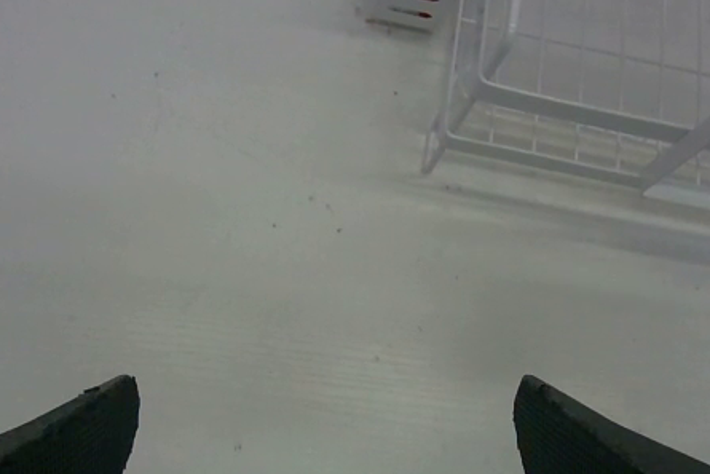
Prompt: Identify whether the dish rack at pixel (670, 64) is left or right of the gripper in the image.
Response: right

Prompt: depth from camera for the dish rack at pixel (670, 64)
Give it in inches. Just the number.
Response: 17.0

